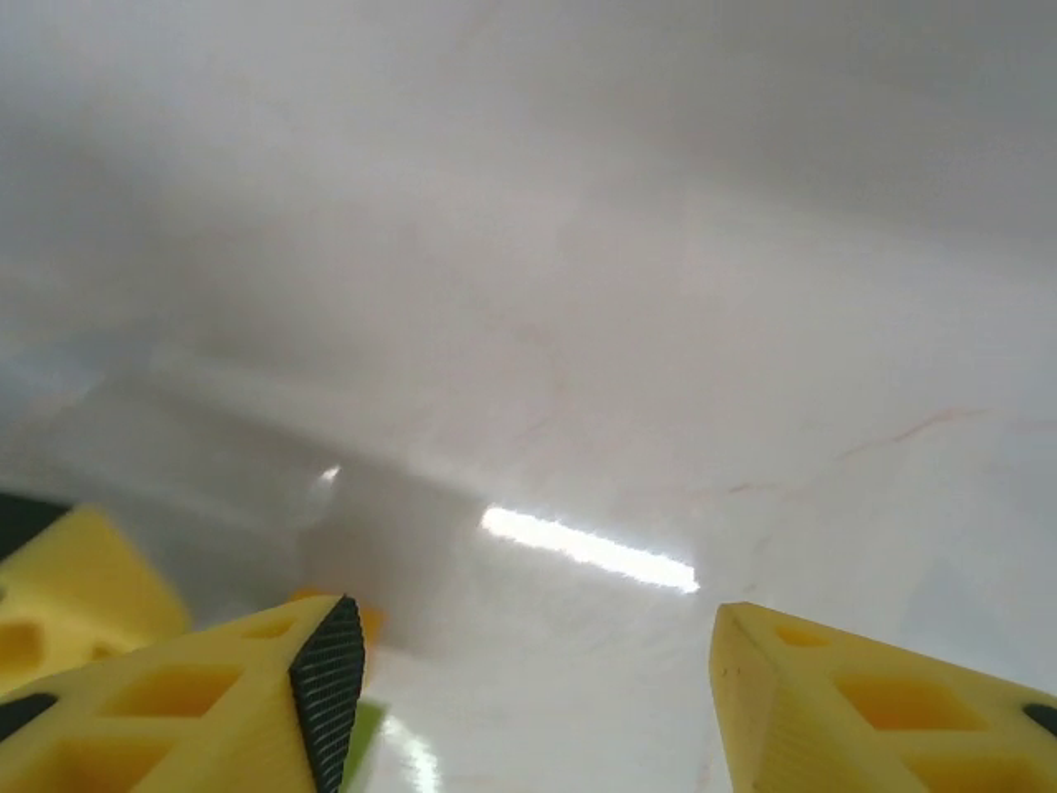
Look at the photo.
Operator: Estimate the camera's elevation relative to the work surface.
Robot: 18.9 centimetres
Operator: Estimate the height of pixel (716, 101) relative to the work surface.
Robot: 0.0 centimetres
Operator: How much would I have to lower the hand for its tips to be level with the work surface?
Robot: 10.8 centimetres
